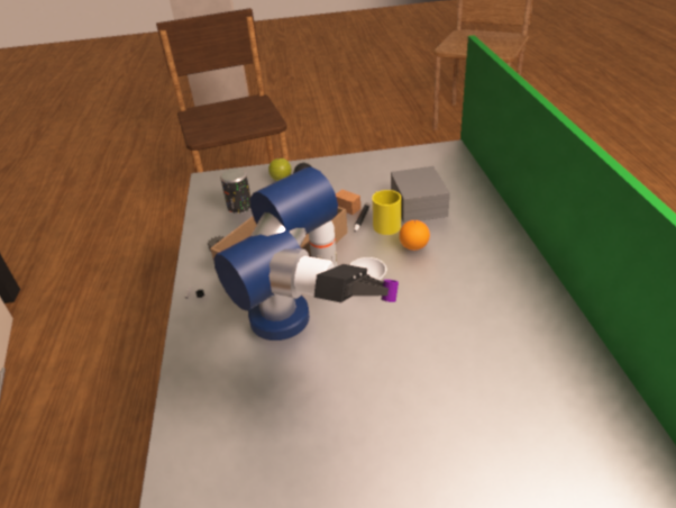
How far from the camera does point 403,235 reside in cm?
136.3

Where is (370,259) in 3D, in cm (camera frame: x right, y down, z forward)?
(7.8, 1.2, 134.1)

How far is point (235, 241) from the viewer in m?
1.398

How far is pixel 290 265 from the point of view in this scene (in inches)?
32.91

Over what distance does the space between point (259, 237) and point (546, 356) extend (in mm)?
631

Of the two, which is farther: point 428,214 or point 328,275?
point 428,214

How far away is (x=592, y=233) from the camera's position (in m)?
1.103

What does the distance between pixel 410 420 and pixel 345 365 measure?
0.181m

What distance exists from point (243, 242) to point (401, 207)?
711 mm

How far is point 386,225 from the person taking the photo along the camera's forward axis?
4.716 feet

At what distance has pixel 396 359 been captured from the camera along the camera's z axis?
1.118m

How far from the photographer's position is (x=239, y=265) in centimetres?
82.5

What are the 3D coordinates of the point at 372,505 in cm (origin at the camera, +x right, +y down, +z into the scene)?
(5.5, 40.5, 88.0)

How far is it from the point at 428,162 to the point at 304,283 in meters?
1.027

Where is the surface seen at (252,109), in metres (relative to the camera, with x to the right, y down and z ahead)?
(-0.397, -0.666, 2.540)

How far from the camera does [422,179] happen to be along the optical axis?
1519 mm

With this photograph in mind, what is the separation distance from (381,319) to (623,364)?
0.485 m

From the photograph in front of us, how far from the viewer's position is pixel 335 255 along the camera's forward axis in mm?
1299

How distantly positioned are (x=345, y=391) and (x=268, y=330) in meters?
0.215

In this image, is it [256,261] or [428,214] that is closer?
[256,261]
